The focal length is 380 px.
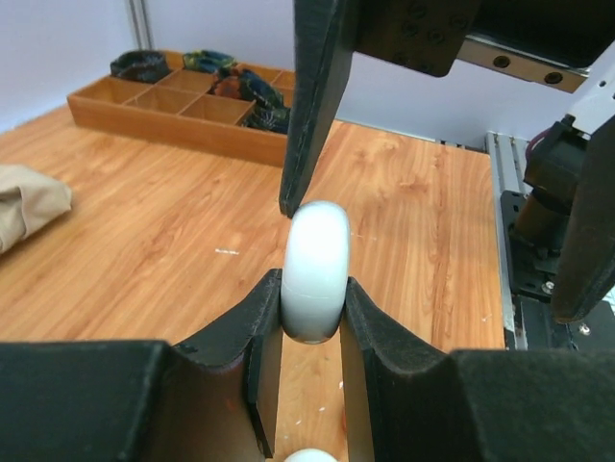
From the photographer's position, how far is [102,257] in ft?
1.269

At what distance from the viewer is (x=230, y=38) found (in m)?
0.743

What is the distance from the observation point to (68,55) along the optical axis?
64.7cm

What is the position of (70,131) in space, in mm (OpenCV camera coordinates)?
(-371, -157, 567)

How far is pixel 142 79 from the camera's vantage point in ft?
1.992

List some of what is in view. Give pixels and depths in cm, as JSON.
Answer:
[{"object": "white puck", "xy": [314, 270], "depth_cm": 11.0}]

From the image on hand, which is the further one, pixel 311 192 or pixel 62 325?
pixel 311 192

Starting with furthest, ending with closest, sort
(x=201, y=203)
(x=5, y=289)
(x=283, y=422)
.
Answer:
(x=201, y=203) > (x=5, y=289) > (x=283, y=422)

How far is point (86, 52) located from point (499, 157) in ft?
2.497

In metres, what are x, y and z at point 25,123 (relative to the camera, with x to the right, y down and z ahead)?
(-0.443, -0.170, 0.570)

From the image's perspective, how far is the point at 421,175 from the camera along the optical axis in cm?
56.4

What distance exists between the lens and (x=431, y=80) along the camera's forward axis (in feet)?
2.231

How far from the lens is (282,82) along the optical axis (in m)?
0.702

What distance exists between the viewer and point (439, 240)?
0.456 meters

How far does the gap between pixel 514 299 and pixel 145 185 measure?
0.460 meters

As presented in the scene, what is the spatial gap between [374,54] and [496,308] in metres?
0.322

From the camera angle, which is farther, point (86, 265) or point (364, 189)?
point (364, 189)

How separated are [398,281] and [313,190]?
18.0cm
